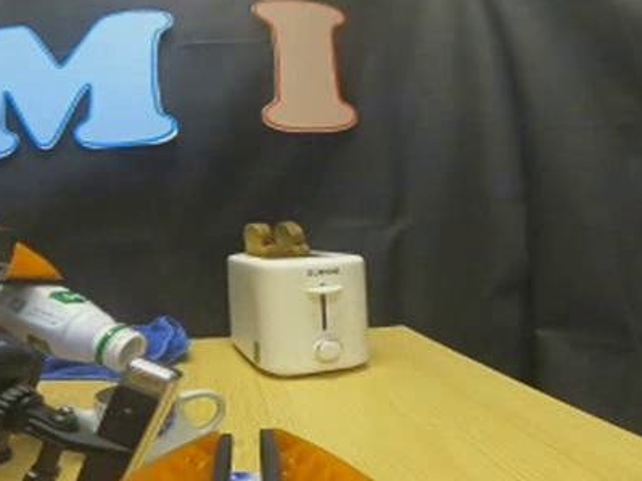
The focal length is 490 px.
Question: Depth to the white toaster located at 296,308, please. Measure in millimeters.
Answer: Approximately 526 millimeters

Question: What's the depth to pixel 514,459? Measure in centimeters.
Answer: Approximately 28.7 centimeters

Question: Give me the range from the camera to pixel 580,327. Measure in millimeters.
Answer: Approximately 642 millimeters

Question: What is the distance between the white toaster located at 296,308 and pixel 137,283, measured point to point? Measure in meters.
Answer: Approximately 0.273 meters

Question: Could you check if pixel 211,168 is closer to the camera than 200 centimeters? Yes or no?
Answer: Yes

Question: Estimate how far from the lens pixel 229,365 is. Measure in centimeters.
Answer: Approximately 56.7 centimeters

